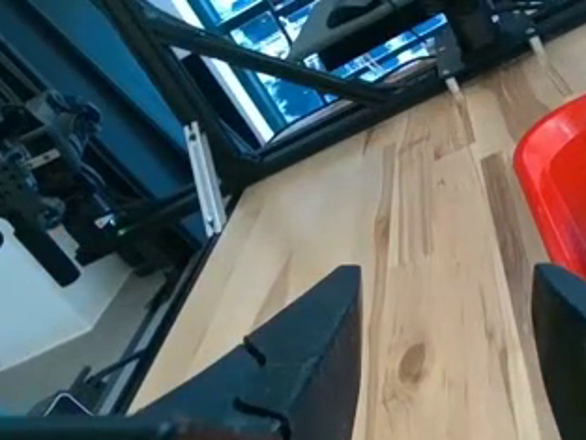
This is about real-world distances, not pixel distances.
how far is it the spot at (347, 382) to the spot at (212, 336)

18.0 in

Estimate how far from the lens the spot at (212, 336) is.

20.9 in

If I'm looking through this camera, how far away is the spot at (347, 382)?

3.4 in

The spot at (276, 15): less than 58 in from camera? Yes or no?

no

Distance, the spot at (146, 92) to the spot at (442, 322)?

122.7 in

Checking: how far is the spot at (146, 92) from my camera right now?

129.2 in

